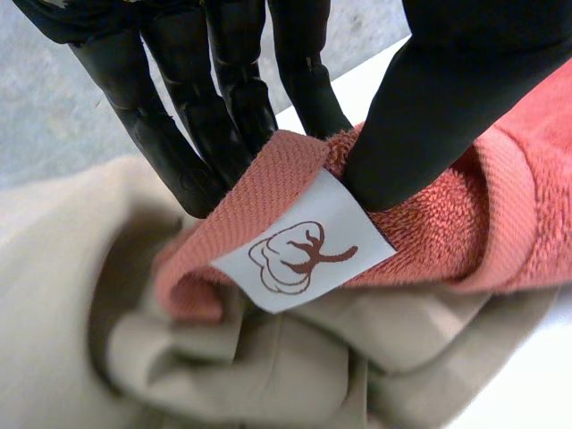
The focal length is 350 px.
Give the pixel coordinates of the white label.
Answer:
(304, 255)

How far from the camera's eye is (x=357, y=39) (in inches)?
26.20

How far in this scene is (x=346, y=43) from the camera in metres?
0.666

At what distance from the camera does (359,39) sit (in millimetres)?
666
